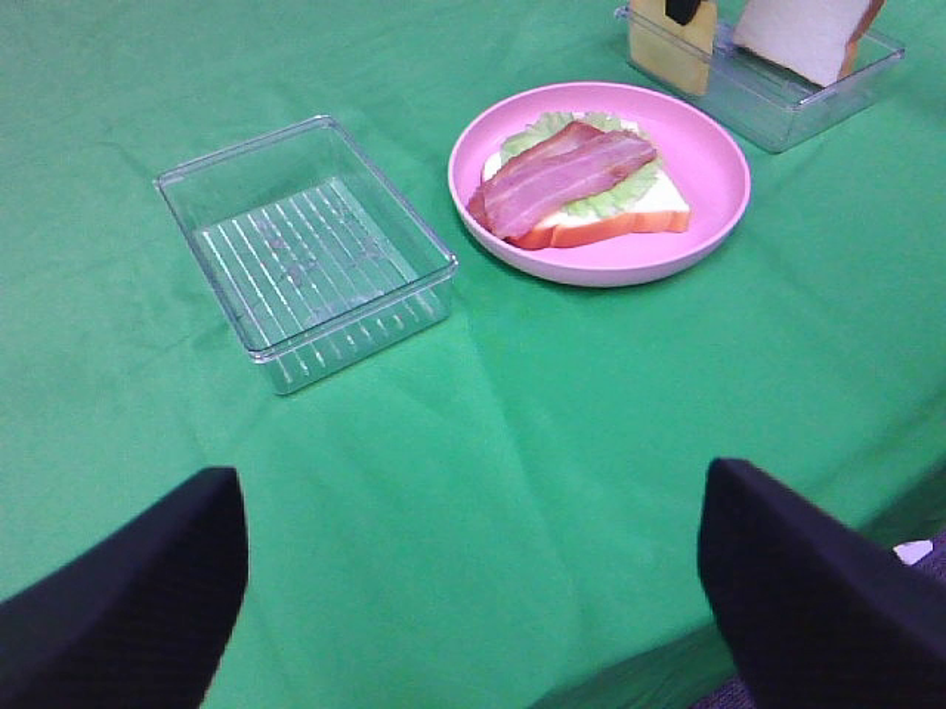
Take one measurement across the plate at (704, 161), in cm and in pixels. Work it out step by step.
Physical size: about 20.8 cm
Opposite edges: (450, 183), (750, 183)
Apparent size = 750 - 450 = 300 px
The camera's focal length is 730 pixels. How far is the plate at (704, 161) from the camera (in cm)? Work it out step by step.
Depth = focal length * physical size / apparent size = 730 * 20.8 / 300 = 50.6 cm
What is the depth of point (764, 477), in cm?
10.9
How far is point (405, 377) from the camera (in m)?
0.443
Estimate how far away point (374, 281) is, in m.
0.494
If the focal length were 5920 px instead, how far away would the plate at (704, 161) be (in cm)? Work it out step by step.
Depth = focal length * physical size / apparent size = 5920 * 20.8 / 300 = 410.5 cm
